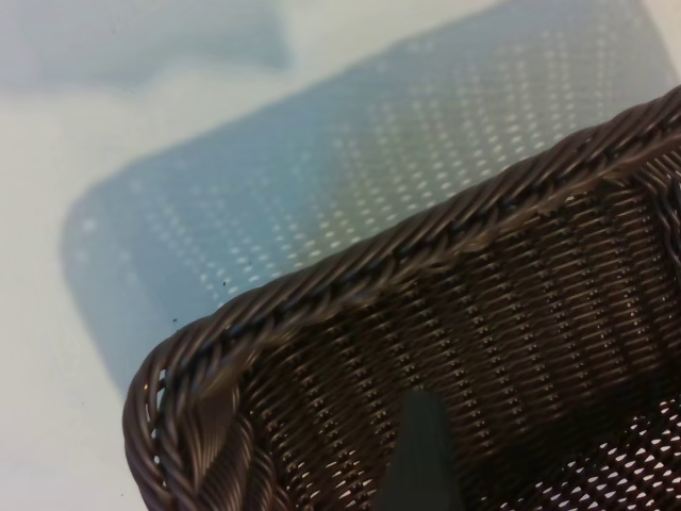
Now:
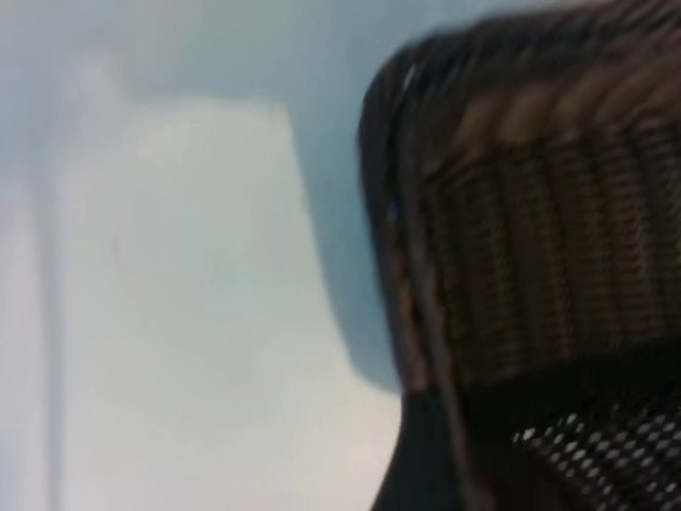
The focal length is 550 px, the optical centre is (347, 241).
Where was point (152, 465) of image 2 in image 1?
out of view
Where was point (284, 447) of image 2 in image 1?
out of view
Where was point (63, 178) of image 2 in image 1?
out of view
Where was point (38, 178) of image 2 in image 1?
out of view
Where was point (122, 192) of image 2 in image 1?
out of view
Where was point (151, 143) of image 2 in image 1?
out of view
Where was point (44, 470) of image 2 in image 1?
out of view
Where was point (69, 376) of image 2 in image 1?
out of view
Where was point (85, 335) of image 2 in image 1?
out of view
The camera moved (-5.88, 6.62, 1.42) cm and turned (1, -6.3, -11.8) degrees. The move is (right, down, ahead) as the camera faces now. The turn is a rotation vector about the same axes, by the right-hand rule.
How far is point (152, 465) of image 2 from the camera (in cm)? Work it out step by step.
Match in image 1: out of view, so can't triangulate
Depth by eye ≈ 28.0 cm
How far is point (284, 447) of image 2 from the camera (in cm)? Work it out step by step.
Match in image 1: out of view, so can't triangulate
Depth by eye ≈ 29.0 cm
